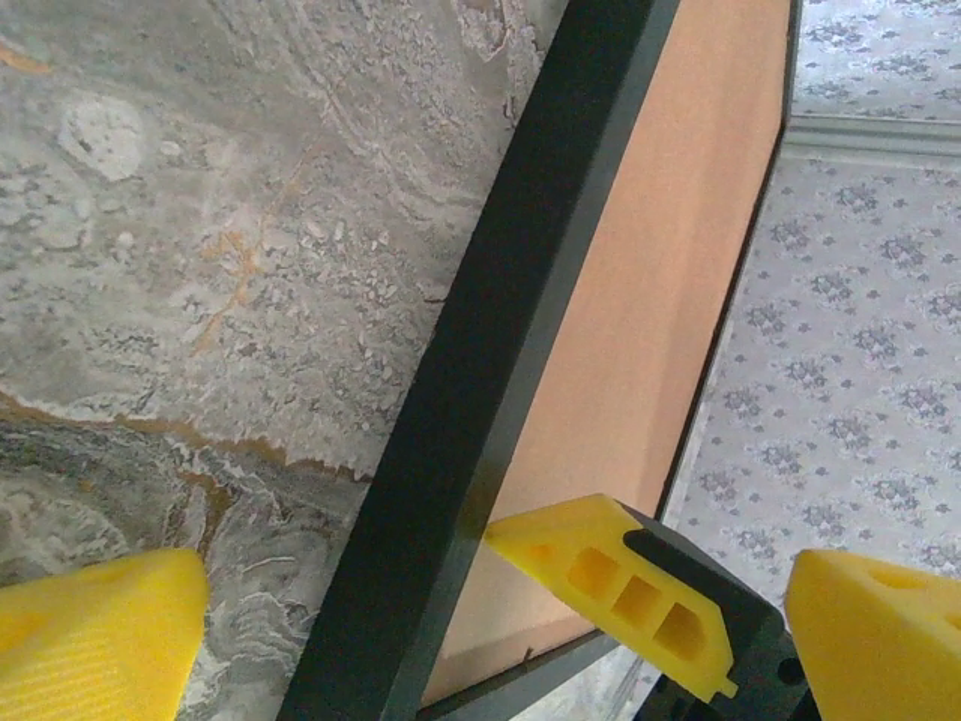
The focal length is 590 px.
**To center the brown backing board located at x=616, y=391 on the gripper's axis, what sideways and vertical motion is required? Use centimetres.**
right: 5.2 cm, down: 5.0 cm

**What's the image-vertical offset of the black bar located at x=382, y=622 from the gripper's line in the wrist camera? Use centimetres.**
down: 3.6 cm

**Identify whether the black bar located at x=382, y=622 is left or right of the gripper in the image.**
left

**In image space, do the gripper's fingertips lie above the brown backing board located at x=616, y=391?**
no

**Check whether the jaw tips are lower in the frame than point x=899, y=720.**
no

